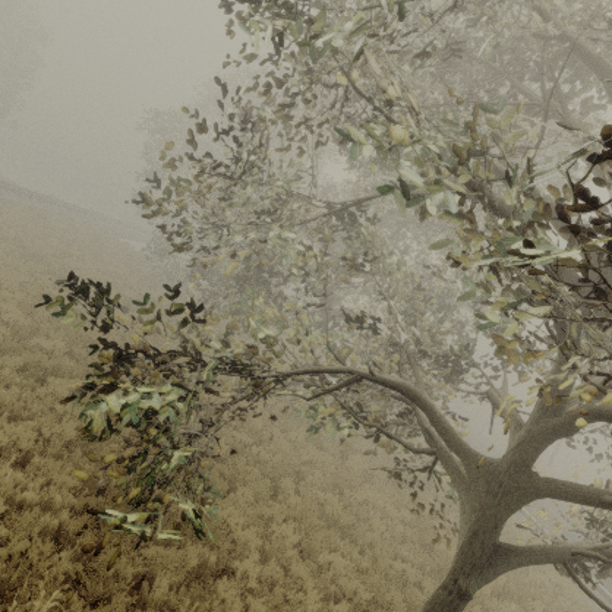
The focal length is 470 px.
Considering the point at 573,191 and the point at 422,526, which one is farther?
the point at 422,526

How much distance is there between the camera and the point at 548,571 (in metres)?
14.1

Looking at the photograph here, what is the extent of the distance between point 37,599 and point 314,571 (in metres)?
4.89

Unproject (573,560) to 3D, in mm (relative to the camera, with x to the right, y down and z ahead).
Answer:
(3588, 3348, 6505)

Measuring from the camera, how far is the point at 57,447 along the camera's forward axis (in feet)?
27.9

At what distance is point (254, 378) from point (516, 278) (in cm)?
426

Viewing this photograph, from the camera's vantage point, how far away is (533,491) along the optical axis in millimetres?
5906

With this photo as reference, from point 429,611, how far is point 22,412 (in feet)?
24.1

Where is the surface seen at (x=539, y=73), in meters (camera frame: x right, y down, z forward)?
(4.38, -4.36, 8.16)

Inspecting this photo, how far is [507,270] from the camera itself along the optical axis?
12.4ft

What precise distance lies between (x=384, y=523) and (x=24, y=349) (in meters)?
9.60

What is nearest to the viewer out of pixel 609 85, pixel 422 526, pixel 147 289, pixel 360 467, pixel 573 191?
pixel 573 191

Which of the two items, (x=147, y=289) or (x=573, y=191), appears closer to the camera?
(x=573, y=191)

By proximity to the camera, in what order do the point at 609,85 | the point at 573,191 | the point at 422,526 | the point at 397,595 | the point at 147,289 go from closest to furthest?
1. the point at 573,191
2. the point at 609,85
3. the point at 397,595
4. the point at 422,526
5. the point at 147,289

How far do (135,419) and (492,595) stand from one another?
11.0m

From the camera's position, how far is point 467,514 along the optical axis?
6.48m

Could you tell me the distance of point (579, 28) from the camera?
223 inches

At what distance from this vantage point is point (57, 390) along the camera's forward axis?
31.5ft

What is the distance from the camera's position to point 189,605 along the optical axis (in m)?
6.17

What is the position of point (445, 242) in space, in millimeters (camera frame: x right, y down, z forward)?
(1218, -565, 3965)

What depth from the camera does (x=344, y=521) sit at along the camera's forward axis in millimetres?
10487

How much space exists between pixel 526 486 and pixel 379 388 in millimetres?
3513

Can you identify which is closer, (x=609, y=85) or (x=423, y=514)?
(x=609, y=85)
